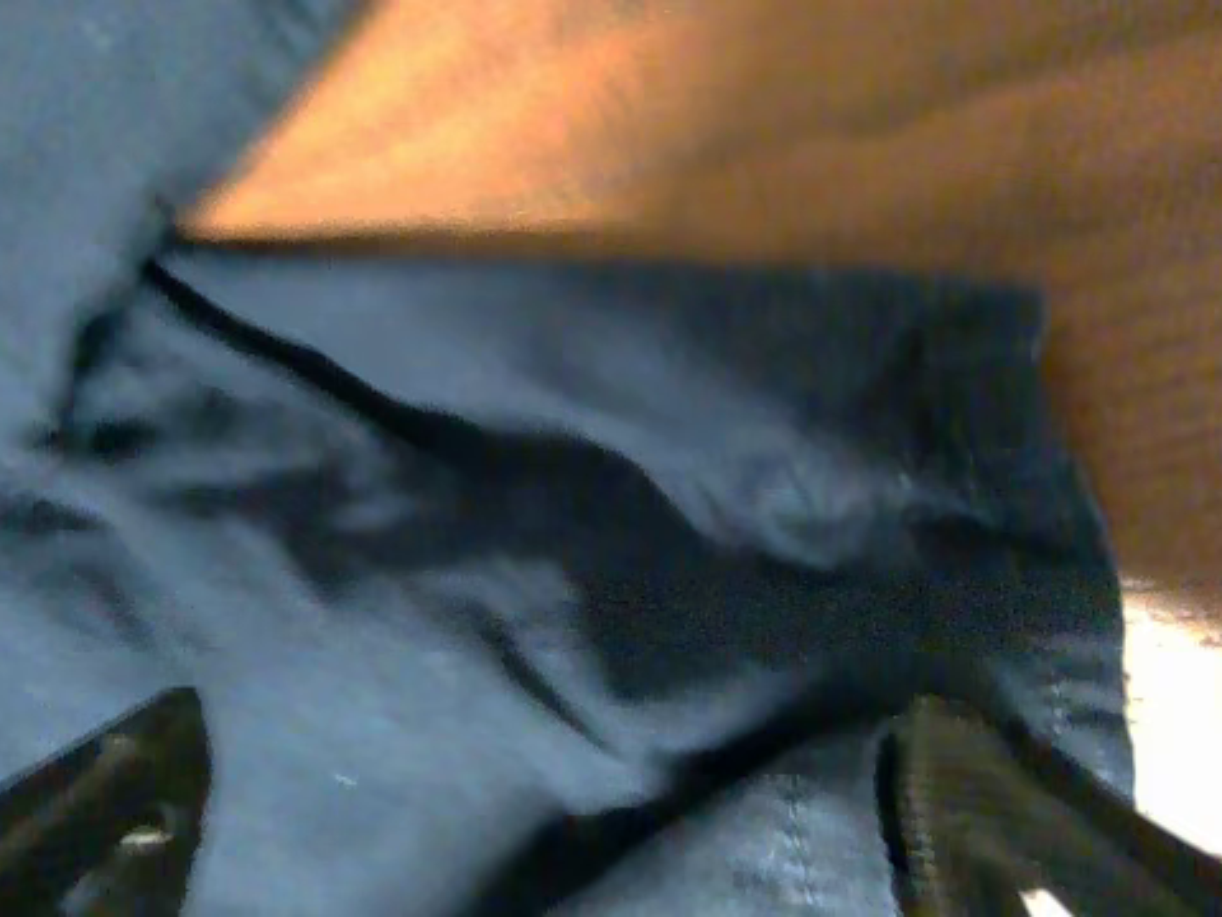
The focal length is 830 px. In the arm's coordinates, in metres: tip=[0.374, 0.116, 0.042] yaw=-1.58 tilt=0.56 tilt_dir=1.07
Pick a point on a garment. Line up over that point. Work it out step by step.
Garment: at (553, 533)
Where the gripper would land: (699, 621)
Error right in the image ≈ -0.029 m
Error up in the image ≈ 0.011 m
Image right, in the arm's axes = (cos(yaw), sin(yaw)) = (cos(-1.58), sin(-1.58)) = (-0.009, -1.000)
Image up, in the arm's axes = (-sin(yaw), cos(yaw)) = (1.000, -0.009)
Move = error right × image right + error up × image up = -0.029 × (-0.009, -1.000) + 0.011 × (1.000, -0.009) = (0.011, 0.029) m
New position = tip + move = (0.374, 0.116) + (0.011, 0.029) = (0.385, 0.145) m
Distance to move = √(0.011² + 0.029²) = 0.031 m
Lined up to begin with (within 0.02 m)? 0.031 ≥ 0.02, so no
